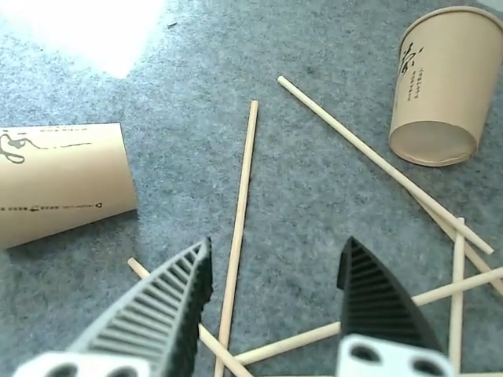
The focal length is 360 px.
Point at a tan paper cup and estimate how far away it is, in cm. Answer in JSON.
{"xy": [451, 49], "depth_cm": 19.9}
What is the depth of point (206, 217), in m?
0.203
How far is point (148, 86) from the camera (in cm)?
23.7
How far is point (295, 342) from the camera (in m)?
0.182
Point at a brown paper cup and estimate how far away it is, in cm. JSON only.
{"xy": [67, 180], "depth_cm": 17.2}
